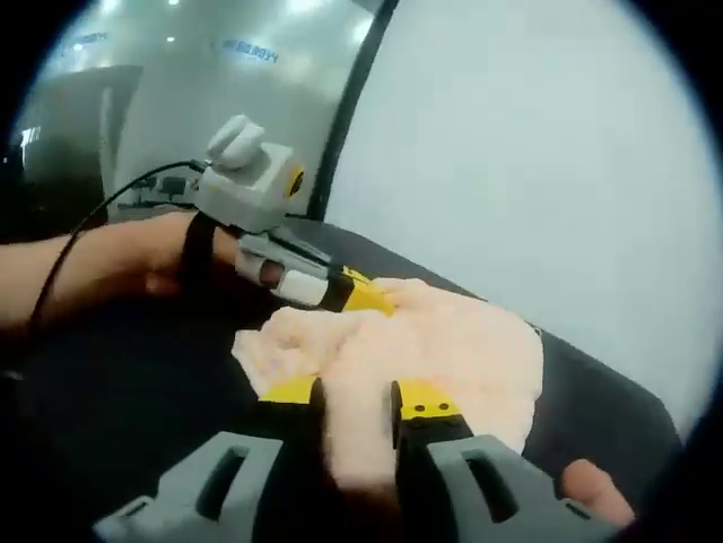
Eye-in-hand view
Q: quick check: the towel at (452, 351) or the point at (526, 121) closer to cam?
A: the towel at (452, 351)
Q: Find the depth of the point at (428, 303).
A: 7.6 inches
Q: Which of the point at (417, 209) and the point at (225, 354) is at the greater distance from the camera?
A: the point at (417, 209)
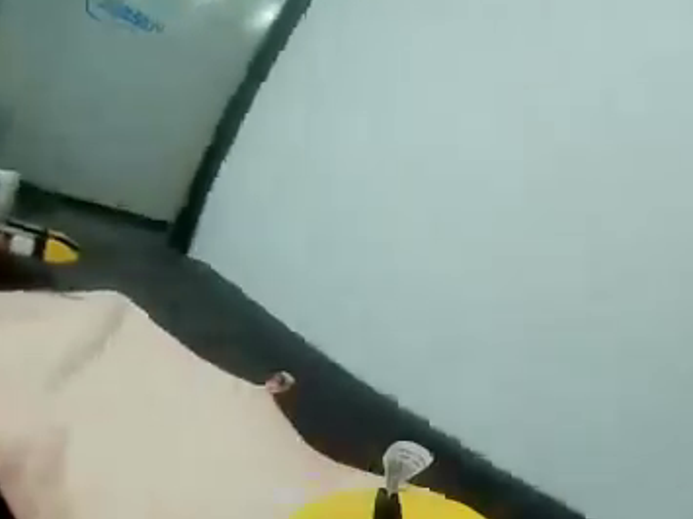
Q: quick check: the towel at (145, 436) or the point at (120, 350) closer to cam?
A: the towel at (145, 436)
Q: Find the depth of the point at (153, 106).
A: 37.5 inches
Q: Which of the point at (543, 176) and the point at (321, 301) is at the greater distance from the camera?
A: the point at (321, 301)
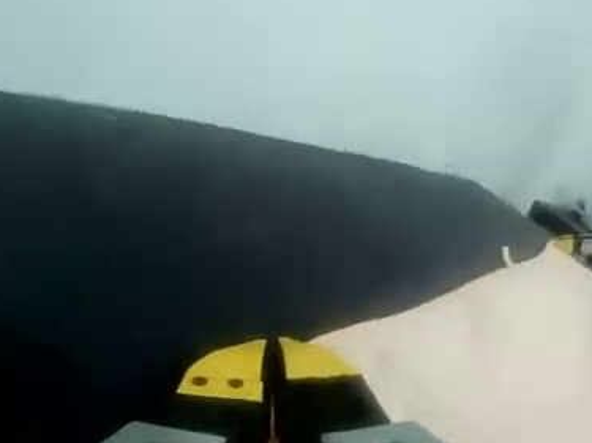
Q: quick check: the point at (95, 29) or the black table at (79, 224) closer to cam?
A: the black table at (79, 224)
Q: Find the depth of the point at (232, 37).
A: 13.9 inches
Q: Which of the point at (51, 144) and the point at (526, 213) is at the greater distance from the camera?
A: the point at (526, 213)
